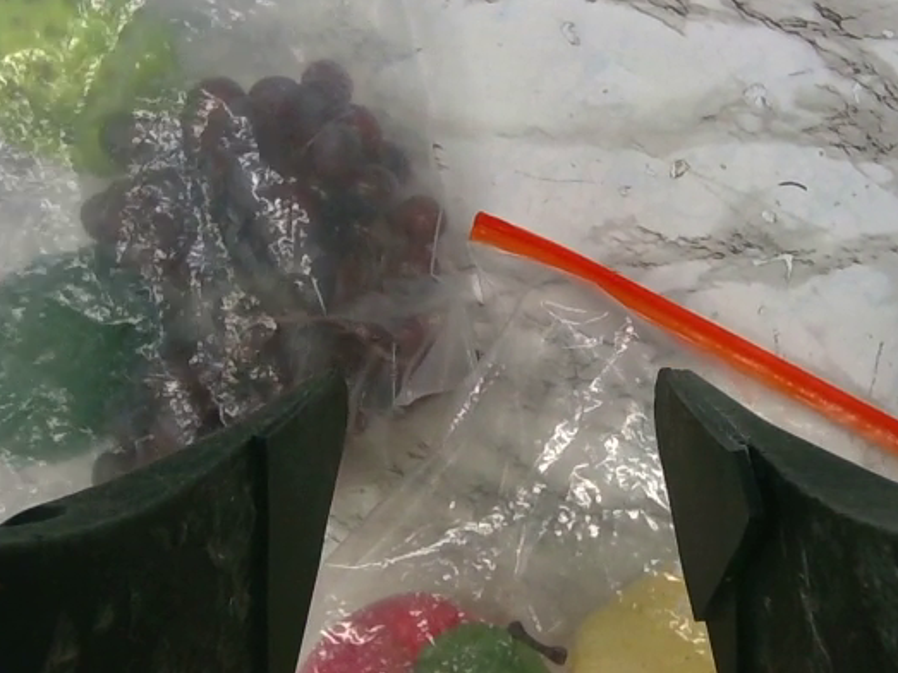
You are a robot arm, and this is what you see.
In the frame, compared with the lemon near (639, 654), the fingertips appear higher.
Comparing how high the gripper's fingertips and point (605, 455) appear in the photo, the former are higher.
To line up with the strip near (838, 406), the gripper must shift right.
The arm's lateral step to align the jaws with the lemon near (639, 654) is 4 cm right.
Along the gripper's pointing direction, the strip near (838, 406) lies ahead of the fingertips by 5 cm.
